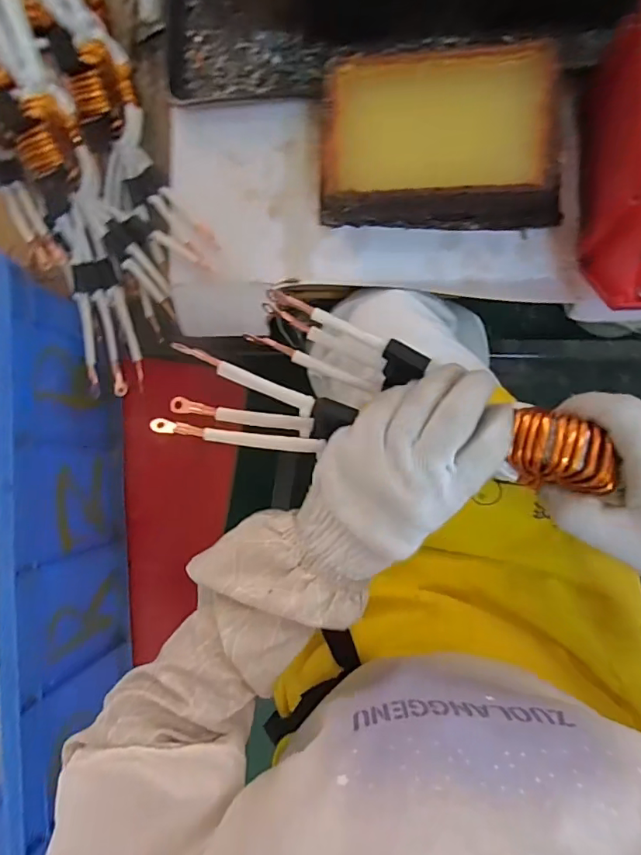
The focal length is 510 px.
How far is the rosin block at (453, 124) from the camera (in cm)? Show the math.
Edge pixels: (320, 134), (558, 134)
Physical size: about 21.9 cm
Size in pixels = 558 - 320 = 238 px
Distance = focal length * physical size / size in pixels = 510 * 21.9 / 238 = 46.9 cm
